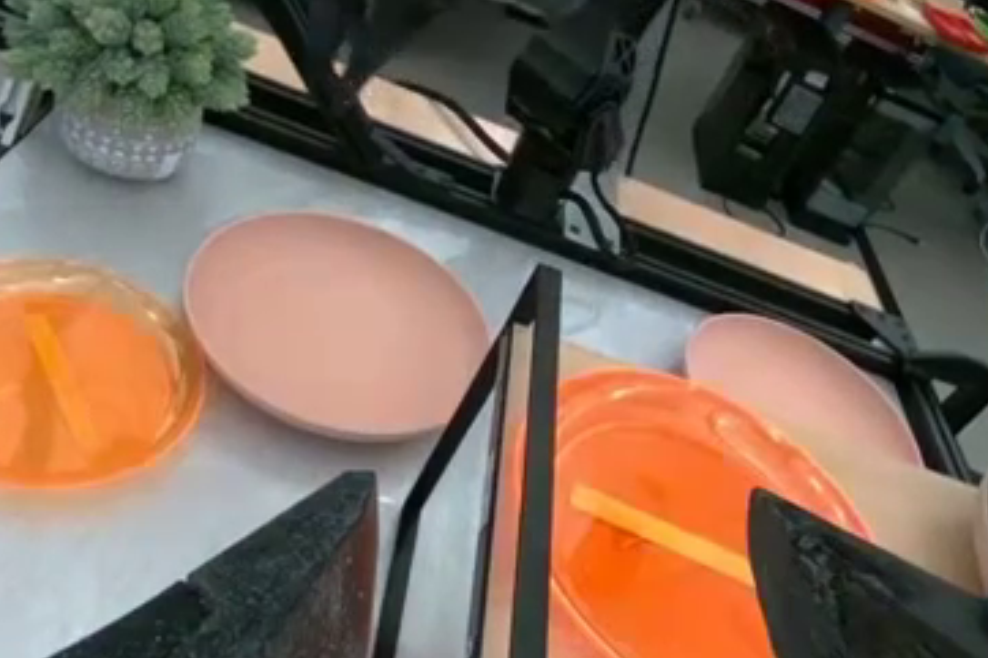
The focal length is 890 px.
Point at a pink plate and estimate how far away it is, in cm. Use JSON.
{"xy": [754, 359], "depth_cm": 68.5}
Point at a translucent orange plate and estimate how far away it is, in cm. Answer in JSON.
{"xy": [34, 361], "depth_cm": 45.3}
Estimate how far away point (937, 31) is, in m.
2.586
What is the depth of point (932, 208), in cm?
332.7
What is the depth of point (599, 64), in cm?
62.4
